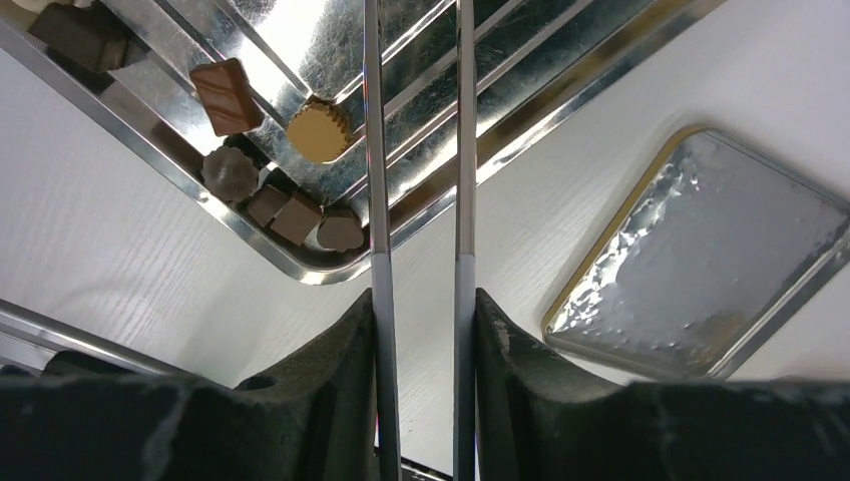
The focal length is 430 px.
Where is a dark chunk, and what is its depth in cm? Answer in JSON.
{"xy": [299, 215], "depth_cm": 24.3}
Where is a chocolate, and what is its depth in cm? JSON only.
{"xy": [220, 79], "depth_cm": 20.5}
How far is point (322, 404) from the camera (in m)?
0.065
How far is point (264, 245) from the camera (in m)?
0.257
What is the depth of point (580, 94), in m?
0.235
